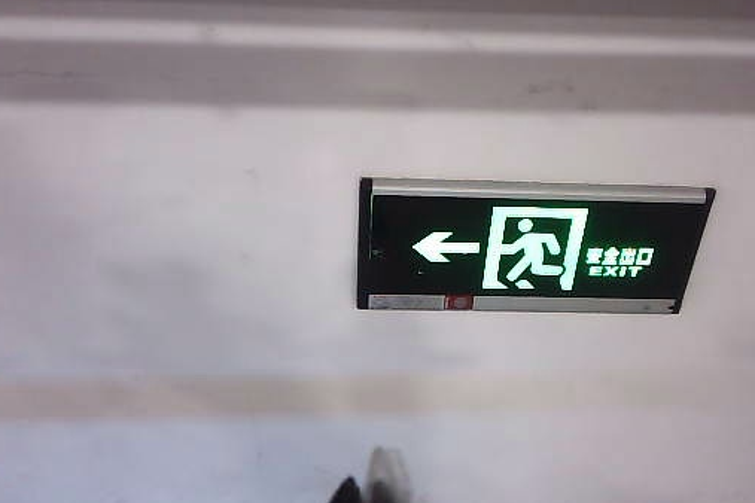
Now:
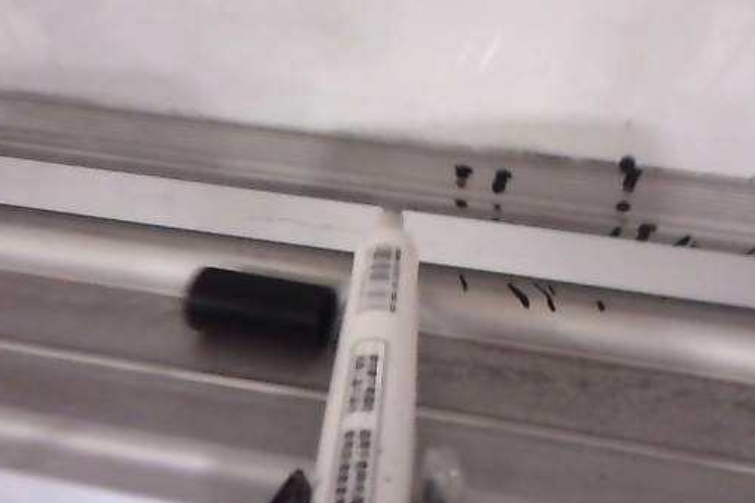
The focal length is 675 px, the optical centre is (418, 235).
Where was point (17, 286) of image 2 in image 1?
out of view
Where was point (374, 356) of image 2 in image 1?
out of view
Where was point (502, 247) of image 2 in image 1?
out of view
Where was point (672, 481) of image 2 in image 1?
out of view
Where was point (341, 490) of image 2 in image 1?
out of view
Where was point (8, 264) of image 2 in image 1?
out of view
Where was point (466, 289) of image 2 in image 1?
out of view
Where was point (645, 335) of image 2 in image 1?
out of view
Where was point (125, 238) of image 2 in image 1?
out of view
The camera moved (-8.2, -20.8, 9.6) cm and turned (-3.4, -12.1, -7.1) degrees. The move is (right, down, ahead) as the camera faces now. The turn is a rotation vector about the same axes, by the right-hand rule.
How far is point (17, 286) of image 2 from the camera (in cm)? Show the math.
Same point in image 1: out of view, so can't triangulate
Depth by eye ≈ 17.8 cm
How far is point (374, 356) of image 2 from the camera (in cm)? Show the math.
Same point in image 1: out of view, so can't triangulate
Depth by eye ≈ 11.7 cm
